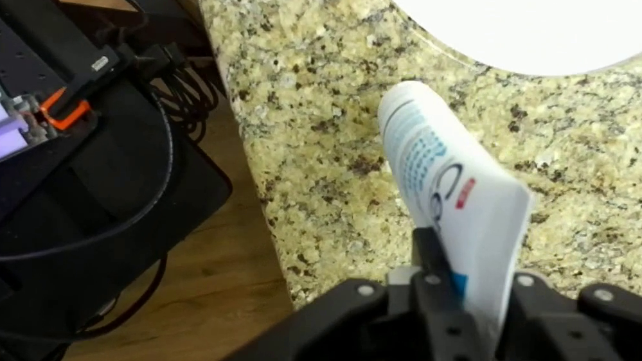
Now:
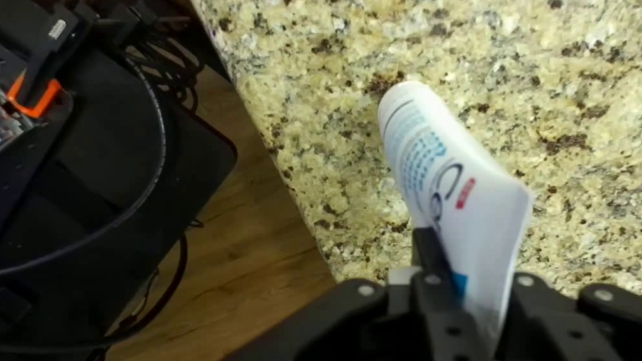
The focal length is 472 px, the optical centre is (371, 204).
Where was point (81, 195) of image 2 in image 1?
[84, 201]
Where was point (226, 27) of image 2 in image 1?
[244, 97]
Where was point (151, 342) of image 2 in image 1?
[109, 343]
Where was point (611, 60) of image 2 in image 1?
[553, 179]
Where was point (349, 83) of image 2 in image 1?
[337, 158]
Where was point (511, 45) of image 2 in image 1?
hidden
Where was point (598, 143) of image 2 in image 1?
[536, 243]
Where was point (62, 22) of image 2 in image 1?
[105, 58]
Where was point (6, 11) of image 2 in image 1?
[57, 36]
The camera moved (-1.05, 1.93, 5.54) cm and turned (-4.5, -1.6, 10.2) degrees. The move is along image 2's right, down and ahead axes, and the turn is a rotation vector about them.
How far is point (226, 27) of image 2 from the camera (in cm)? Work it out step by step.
In image 1: (244, 97)
Lens distortion: small
Corrected for the turn = (244, 97) rotated by (4.5, 1.6, -10.2) degrees = (235, 82)
Shift in y = 82 - 27 = 55 px
Pixels from centre = 82 - 204 = -122 px
Depth = (focal length * move down - pixels from centre * move ahead) / shift = (472 * 1.93 - (-122) * 5.54) / 55 = (910.96 - (-675.88)) / 55 = 1586.84 / 55 = 28.9 cm
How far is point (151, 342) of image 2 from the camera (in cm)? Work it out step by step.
In image 1: (109, 343)
Lens distortion: small
Corrected for the turn = (109, 343) rotated by (4.5, 1.6, -10.2) degrees = (156, 343)
Shift in x = 156 - 151 = 5 px, too small to triangulate
Estimated depth ≈ 143.7 cm
